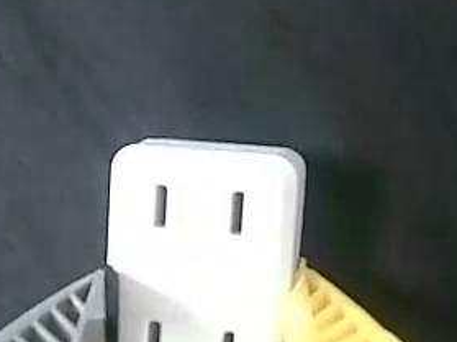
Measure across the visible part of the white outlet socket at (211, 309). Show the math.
Actual size ≈ 2.8 cm
Endpoints: (118, 303), (282, 315)
Size in the image = sqrt((282 - 118)^2 + (315 - 303)^2) = 164 px
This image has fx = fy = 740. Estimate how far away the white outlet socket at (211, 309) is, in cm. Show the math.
Depth = focal length * actual size / size in the image = 740 * 2.8 / 164 = 12.6 cm
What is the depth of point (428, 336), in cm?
15.5
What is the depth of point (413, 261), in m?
0.153
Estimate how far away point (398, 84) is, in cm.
14.8
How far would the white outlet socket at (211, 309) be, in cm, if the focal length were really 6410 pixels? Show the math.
Depth = focal length * actual size / size in the image = 6410 * 2.8 / 164 = 109.4 cm
